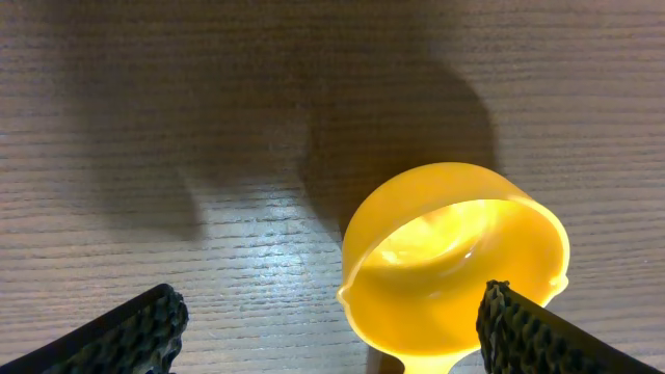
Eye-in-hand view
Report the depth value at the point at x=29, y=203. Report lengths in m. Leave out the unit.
0.11
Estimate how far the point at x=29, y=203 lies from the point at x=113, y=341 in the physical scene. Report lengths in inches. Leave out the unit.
3
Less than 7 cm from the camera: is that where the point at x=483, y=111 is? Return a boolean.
False
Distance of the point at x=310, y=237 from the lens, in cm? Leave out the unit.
12
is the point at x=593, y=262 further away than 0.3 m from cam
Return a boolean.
False
